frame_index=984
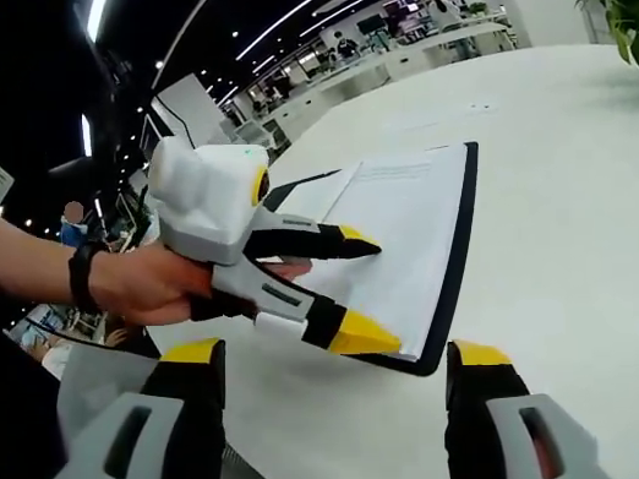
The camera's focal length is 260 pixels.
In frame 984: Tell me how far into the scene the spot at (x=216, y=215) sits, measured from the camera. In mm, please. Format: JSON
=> {"value_mm": 145}
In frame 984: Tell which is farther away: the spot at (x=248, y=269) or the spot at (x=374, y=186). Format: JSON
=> {"value": "spot at (x=374, y=186)"}
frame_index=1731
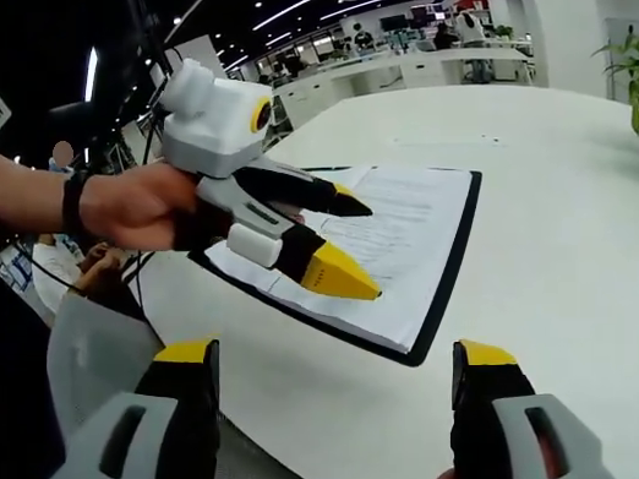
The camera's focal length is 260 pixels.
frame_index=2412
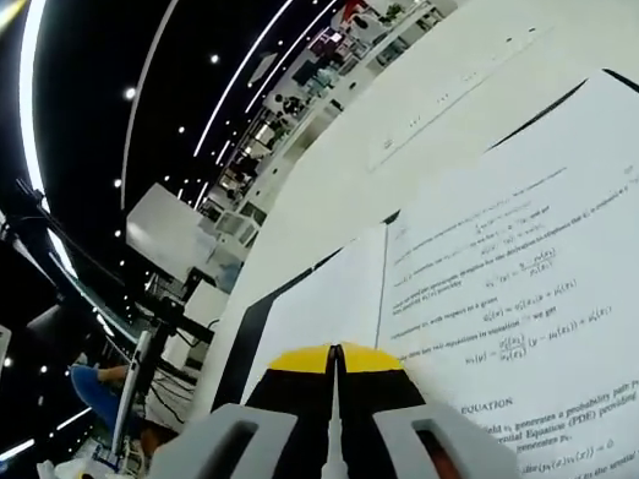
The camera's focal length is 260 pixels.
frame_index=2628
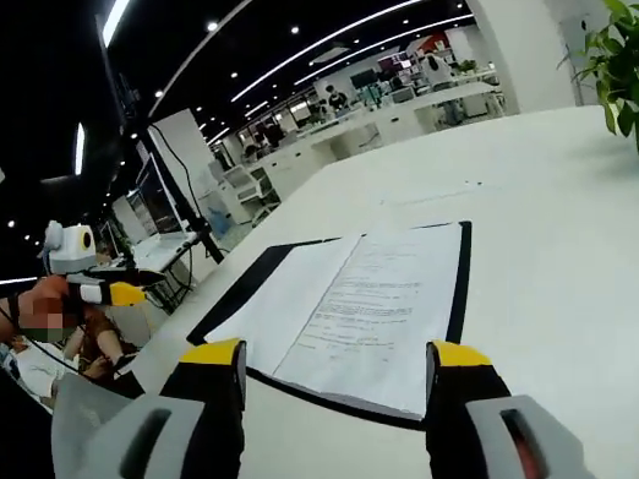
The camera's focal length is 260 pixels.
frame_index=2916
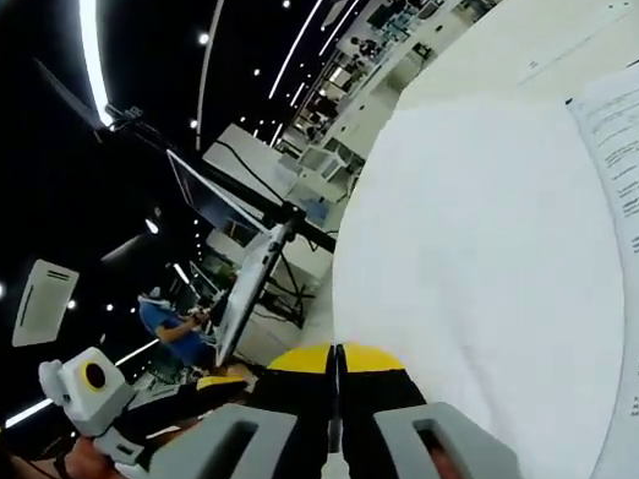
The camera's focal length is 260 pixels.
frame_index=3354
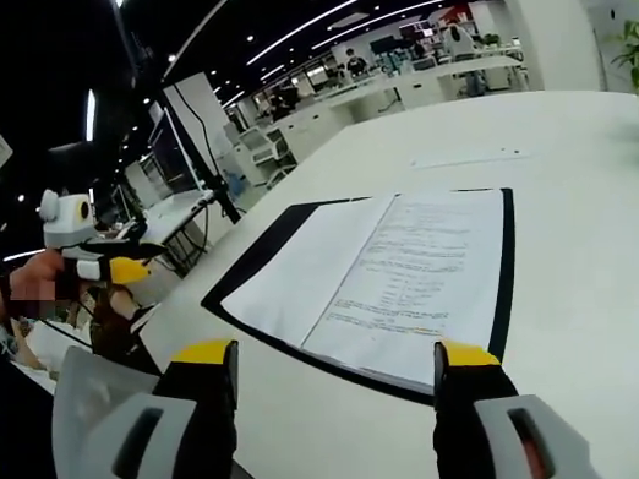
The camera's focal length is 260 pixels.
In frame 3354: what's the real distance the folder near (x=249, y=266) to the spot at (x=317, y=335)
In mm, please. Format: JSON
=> {"value_mm": 262}
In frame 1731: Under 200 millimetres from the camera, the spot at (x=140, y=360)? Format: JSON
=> {"value": false}
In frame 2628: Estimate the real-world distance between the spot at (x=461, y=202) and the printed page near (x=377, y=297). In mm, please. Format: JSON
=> {"value_mm": 257}
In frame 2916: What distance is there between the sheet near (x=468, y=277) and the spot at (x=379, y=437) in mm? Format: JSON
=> {"value_mm": 179}
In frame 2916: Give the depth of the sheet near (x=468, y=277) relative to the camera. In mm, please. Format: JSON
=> {"value_mm": 189}
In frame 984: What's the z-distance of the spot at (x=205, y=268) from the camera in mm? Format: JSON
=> {"value_mm": 165}
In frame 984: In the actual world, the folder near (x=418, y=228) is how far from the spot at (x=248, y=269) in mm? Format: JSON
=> {"value_mm": 173}
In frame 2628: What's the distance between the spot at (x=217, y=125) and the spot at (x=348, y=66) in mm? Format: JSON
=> {"value_mm": 3482}
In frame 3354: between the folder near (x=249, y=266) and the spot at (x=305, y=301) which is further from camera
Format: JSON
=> {"value": "folder near (x=249, y=266)"}
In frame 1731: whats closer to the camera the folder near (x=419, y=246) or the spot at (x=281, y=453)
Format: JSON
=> {"value": "spot at (x=281, y=453)"}
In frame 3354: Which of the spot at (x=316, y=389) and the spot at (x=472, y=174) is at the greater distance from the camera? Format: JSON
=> {"value": "spot at (x=472, y=174)"}
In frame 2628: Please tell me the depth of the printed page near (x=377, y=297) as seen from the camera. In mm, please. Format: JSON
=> {"value_mm": 327}
